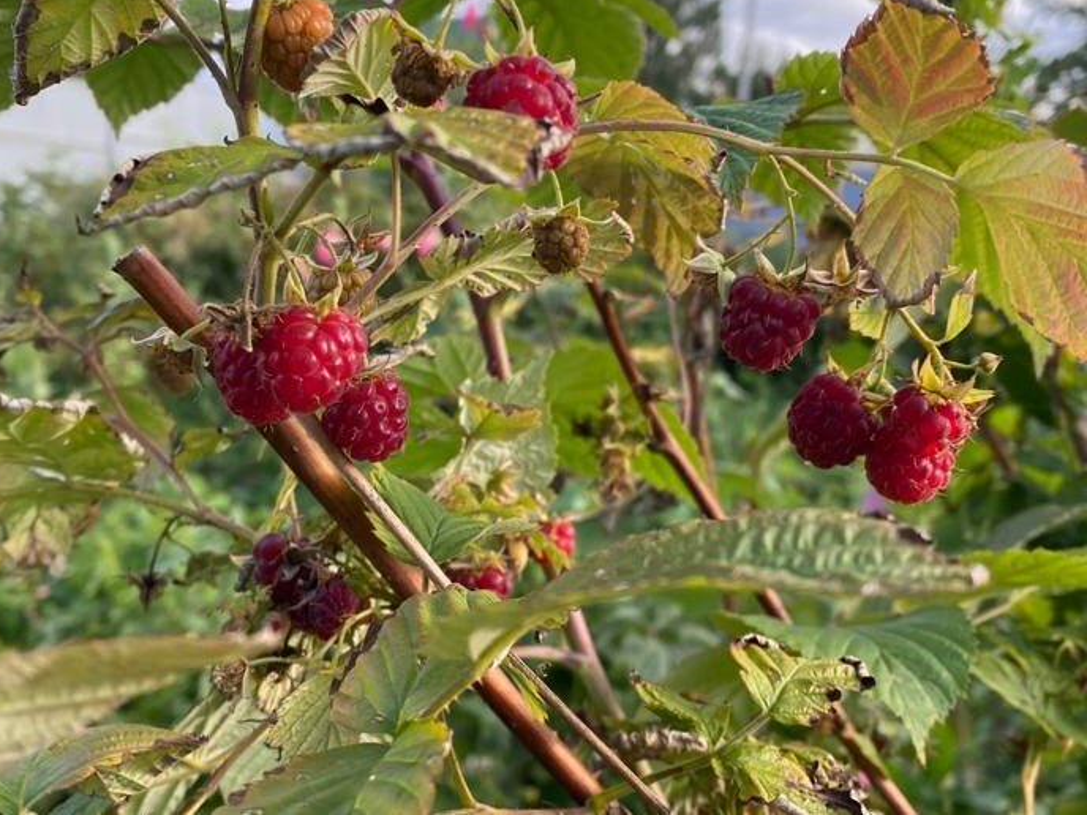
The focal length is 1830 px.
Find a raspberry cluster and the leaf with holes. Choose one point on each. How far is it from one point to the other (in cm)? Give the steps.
Raspberry cluster: at (885, 441), depth ≈ 45.4 cm
Leaf with holes: at (711, 566), depth ≈ 30.2 cm
Difference across the image ≈ 6.3 cm
Depth difference = 45.4 - 30.2 = 15.2 cm
Straight-line distance = sqrt(difference across the image^2 + depth difference^2) = sqrt(6.3^2 + 15.2^2) = 16.5 cm
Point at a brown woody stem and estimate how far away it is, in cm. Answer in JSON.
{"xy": [356, 522], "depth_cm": 40.4}
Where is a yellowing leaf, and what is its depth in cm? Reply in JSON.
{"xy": [651, 177], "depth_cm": 44.9}
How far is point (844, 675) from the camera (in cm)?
43.8
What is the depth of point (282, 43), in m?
0.40
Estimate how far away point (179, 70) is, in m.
0.60
